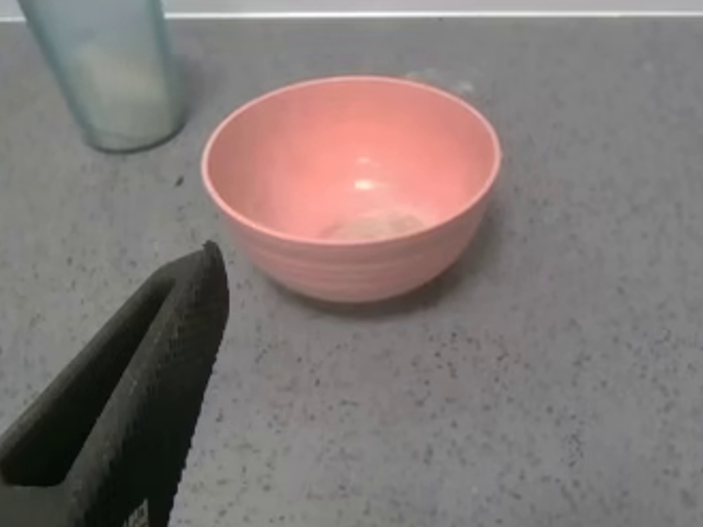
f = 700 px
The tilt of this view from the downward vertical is 49 deg.
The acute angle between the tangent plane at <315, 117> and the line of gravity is 24 deg.
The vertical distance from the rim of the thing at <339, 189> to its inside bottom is 6.5 centimetres.
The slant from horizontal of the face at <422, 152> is 69 deg.
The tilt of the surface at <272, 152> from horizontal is 67 deg.
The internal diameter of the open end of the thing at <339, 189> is 14.0 centimetres.
